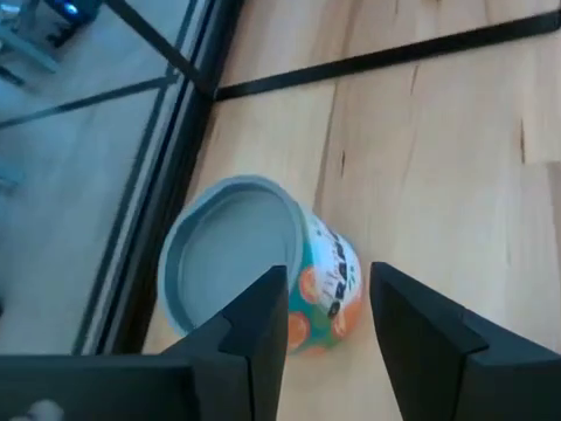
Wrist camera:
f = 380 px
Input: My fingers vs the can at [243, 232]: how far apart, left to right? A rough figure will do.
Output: 3 cm left, approximately.
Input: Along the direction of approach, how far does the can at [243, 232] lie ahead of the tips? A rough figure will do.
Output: Looks like 4 cm.
